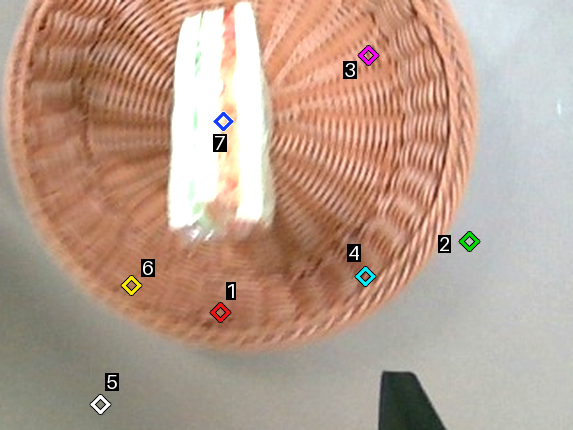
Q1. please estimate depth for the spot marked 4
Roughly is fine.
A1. ~451 mm

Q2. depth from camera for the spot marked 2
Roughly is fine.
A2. ~487 mm

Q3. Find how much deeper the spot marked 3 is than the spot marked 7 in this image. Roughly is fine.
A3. ~65 mm

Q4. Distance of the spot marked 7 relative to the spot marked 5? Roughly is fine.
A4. ~280 mm

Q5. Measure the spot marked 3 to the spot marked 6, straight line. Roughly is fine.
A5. ~220 mm

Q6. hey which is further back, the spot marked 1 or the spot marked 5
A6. The spot marked 5

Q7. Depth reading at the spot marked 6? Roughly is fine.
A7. ~465 mm

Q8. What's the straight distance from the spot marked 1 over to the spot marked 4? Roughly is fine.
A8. ~100 mm

